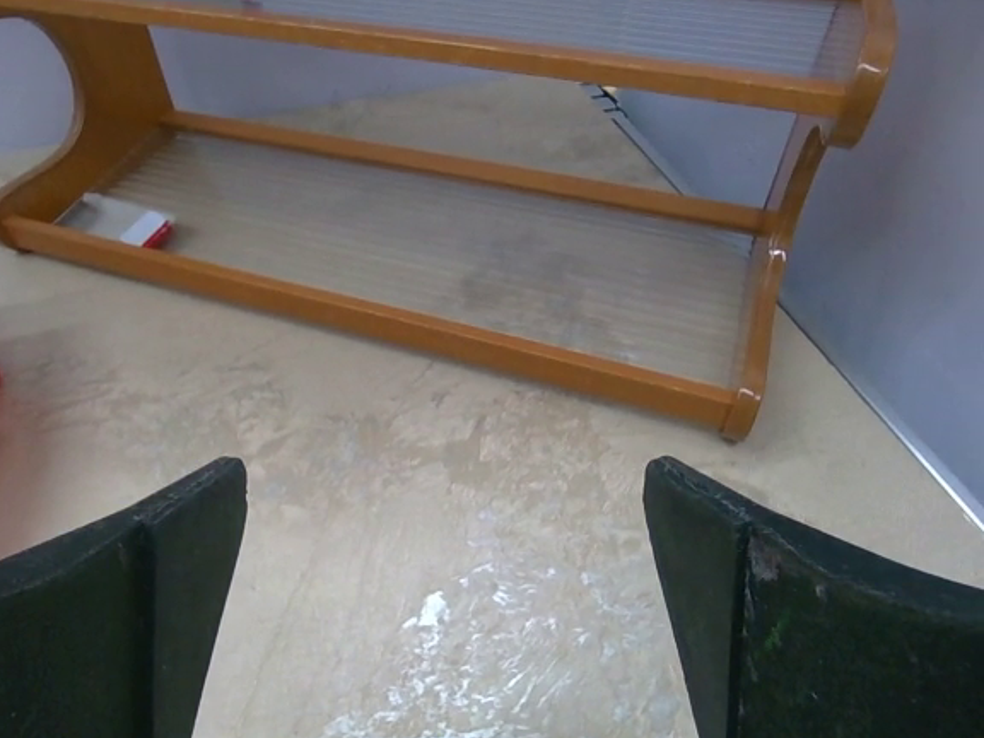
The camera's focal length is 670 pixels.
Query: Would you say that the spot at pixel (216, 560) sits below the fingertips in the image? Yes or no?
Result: Yes.
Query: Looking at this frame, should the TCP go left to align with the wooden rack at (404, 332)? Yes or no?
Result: yes
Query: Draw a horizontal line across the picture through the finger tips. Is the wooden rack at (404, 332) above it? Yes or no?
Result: Yes.
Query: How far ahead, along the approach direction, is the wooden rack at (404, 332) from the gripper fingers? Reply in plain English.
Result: The approach depth from the fingertips to the wooden rack at (404, 332) is about 0.18 meters.
